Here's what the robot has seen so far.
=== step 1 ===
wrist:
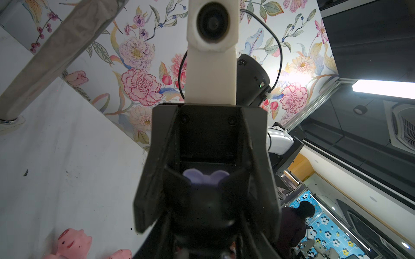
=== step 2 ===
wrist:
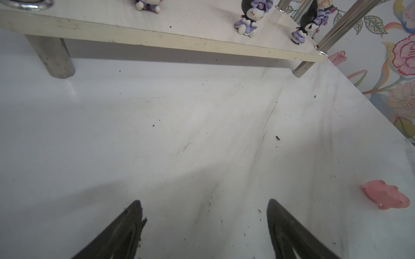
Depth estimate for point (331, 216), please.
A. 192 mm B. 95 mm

A.

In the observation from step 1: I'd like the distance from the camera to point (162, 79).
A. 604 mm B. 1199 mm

A.

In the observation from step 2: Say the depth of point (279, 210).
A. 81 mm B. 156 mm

A.

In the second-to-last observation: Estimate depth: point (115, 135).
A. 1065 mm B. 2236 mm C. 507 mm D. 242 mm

C.

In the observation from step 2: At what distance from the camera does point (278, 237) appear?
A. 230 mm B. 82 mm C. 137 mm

B.

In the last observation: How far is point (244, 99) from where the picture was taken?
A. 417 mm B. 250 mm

B.

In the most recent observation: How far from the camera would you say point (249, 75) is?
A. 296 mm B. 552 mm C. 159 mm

A.

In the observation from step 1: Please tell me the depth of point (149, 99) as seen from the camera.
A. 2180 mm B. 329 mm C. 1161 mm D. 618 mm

D.

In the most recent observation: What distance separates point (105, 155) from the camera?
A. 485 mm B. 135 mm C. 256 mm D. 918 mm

B.

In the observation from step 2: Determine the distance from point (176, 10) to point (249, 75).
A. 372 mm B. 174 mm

B.

